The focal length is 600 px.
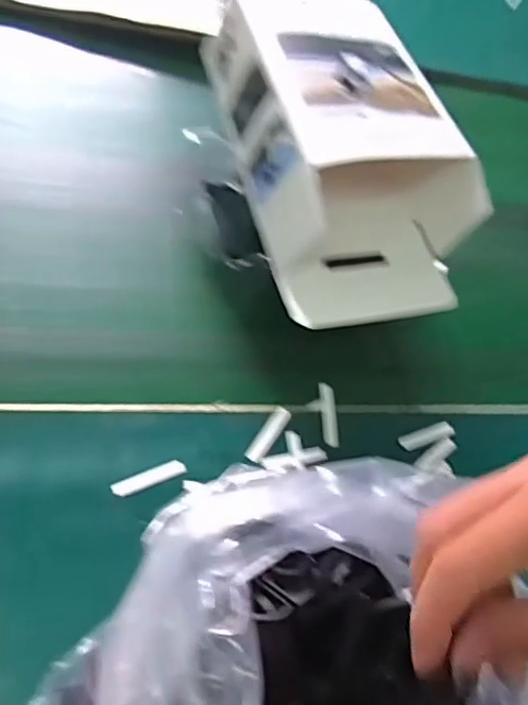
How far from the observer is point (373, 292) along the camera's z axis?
0.434 metres

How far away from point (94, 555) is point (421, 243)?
12.47 inches

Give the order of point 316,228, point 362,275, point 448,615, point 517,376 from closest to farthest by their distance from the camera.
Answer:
point 448,615 < point 316,228 < point 362,275 < point 517,376

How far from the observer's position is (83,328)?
47.1cm

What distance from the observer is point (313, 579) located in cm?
33.5

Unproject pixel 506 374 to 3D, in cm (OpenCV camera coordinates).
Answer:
(30.8, 2.7, 77.7)

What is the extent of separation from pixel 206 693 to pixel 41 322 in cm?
29.6

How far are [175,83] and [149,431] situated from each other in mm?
344

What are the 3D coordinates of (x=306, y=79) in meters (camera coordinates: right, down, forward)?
(0.029, -0.188, 0.408)

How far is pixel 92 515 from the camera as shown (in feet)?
1.224

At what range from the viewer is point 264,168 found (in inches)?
16.16

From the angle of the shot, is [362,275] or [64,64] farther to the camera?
[64,64]

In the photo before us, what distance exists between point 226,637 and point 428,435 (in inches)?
9.54

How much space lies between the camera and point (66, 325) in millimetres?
466

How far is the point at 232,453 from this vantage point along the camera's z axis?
0.416 m

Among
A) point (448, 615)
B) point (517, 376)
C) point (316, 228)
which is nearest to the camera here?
point (448, 615)

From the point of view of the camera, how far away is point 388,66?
447mm

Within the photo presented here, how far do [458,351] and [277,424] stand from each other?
0.503m

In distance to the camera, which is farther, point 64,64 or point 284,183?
point 64,64

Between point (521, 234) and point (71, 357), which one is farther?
point (521, 234)

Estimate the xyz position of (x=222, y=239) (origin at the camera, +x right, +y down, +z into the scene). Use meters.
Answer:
(-0.033, -0.090, 0.474)

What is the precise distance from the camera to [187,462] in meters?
0.404

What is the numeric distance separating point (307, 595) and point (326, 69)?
34.1 centimetres
